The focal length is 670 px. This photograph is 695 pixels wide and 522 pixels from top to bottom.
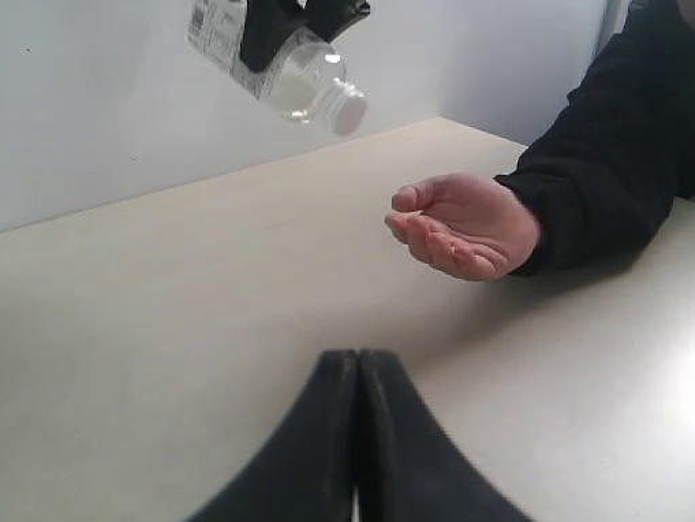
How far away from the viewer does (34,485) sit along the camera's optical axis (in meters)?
0.394

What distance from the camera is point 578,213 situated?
1.991ft

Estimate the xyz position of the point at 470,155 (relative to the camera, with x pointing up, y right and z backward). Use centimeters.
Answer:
(14.7, 17.1, -92.5)

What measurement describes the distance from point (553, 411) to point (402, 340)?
0.124m

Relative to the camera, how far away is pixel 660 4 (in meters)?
0.815

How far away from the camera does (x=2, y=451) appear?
41.3 centimetres

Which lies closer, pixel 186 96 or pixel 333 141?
pixel 186 96

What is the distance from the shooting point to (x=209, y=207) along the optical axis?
0.723 meters

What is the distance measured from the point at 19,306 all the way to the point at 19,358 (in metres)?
0.069

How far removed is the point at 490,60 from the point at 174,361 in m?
0.825

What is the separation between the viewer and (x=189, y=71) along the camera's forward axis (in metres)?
0.711

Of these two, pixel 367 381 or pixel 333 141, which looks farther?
pixel 333 141

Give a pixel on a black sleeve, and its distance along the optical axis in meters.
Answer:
[605,157], 0.706 meters

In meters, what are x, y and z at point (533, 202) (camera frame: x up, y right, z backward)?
(0.051, 0.163, -0.585)

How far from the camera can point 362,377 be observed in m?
0.104

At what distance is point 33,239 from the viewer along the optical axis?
0.636 meters

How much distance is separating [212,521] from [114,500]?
357mm

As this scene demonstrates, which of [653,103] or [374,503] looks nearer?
[374,503]
